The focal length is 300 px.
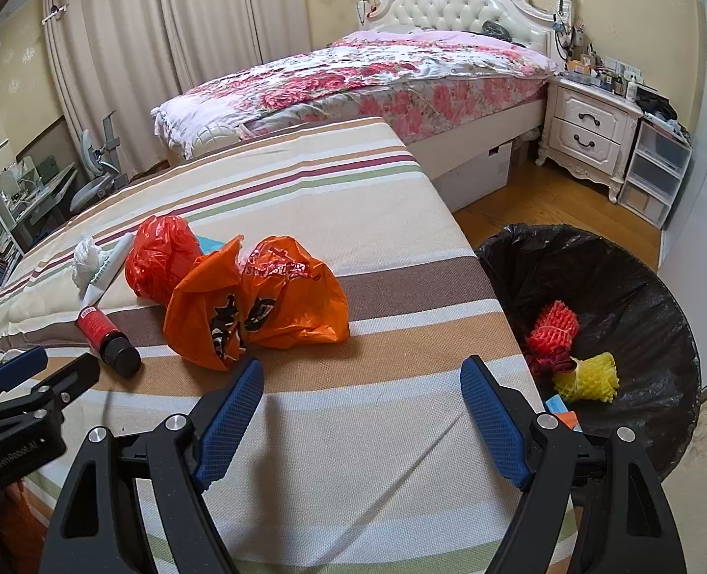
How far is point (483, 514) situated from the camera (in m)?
0.08

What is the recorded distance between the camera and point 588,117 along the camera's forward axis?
990mm

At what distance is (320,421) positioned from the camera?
11.2cm

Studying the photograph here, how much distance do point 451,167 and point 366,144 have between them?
84.0 cm

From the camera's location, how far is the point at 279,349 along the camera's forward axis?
136 mm

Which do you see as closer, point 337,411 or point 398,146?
point 337,411

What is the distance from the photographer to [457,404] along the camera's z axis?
0.352 feet

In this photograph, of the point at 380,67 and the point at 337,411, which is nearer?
the point at 337,411

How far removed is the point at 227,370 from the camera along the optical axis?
13.2 centimetres

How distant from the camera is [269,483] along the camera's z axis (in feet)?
0.32

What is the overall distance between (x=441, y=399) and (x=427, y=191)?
144 mm

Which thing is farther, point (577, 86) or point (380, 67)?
point (577, 86)

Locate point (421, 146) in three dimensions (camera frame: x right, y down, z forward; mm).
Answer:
(200, -421, 821)

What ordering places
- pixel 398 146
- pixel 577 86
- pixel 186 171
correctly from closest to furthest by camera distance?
pixel 398 146, pixel 186 171, pixel 577 86

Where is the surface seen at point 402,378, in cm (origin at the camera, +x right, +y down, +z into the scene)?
(2.0, 3.7, 11.9)

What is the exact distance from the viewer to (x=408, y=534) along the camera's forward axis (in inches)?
3.06

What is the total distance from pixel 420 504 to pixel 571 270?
308mm

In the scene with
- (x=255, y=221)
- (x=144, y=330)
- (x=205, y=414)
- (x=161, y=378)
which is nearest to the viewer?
(x=205, y=414)

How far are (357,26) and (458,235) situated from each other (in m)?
3.12

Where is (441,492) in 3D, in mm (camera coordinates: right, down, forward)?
(31, 73, 86)

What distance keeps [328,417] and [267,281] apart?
0.197ft

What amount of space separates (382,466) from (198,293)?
3.81 inches

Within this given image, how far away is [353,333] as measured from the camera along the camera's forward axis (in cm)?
13.6
